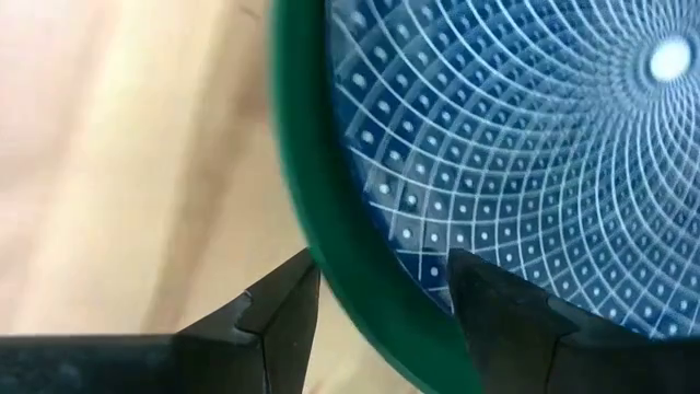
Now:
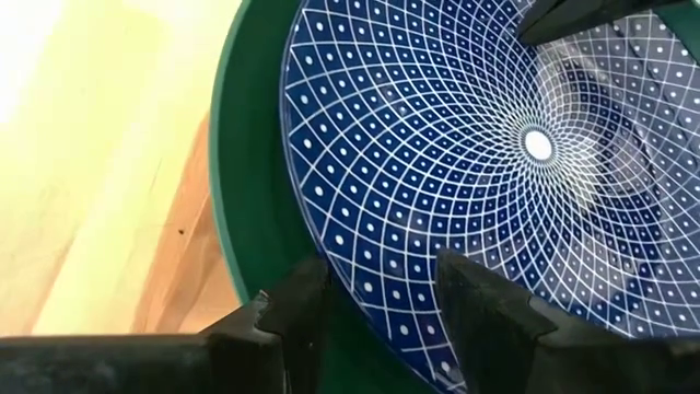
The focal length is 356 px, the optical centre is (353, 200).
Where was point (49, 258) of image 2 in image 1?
[137, 32]
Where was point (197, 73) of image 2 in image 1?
out of view
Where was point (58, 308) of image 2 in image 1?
[151, 97]
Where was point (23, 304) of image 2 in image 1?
[114, 87]
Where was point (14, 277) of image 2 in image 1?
[101, 51]
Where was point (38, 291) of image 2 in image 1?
[128, 73]
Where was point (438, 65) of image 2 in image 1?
out of view
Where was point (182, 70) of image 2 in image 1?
out of view
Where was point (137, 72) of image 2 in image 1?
out of view
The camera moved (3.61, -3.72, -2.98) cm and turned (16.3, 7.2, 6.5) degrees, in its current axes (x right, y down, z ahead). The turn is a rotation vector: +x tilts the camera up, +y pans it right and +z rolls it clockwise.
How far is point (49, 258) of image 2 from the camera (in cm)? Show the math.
In image 1: (137, 32)
Lens distortion: small
With the camera's turn undone = (137, 32) rotated by (-16.3, -7.2, -6.5) degrees = (79, 162)
Shift in y = 162 − 258 = -96 px
Pixels from centre = 162 − 200 = -38 px
Depth = (focal length × move down − pixels from centre × move ahead) ÷ shift = (356 × (-3.72) − (-38) × (-2.98)) ÷ (-96) = (-1324.32 − 113.24) ÷ (-96) = -1437.56 ÷ (-96) = 15.0 cm
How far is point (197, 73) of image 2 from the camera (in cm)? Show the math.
In image 1: out of view, so can't triangulate
Estimated depth ≈ 16.0 cm
